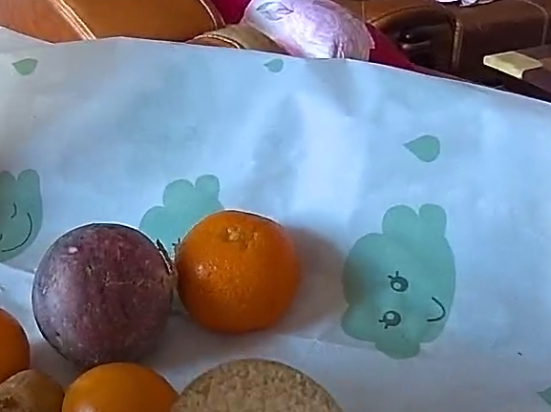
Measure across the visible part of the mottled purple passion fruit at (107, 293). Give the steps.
Physical size: about 4.9 cm
Opposite edges: (31, 305), (174, 283)
Size in pixels = sqrt((174 - 31)^2 + (305 - 283)^2) = 145 px
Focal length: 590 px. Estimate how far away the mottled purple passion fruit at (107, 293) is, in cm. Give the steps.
Depth = focal length * physical size / size in pixels = 590 * 4.9 / 145 = 19.9 cm
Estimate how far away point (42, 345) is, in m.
0.216
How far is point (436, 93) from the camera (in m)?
0.231
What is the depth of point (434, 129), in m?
0.224
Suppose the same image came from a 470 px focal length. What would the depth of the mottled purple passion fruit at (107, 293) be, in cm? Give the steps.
Depth = focal length * physical size / size in pixels = 470 * 4.9 / 145 = 15.9 cm
